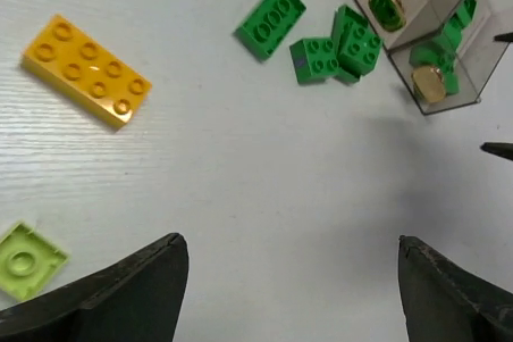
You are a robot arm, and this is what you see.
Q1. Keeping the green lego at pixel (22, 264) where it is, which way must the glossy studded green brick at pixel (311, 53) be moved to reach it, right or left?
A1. left

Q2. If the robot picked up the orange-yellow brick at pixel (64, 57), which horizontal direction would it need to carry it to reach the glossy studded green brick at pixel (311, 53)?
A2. right

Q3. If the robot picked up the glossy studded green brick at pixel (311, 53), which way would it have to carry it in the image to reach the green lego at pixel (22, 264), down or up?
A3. down

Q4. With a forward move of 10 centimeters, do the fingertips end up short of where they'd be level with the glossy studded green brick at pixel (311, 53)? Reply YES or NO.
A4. YES

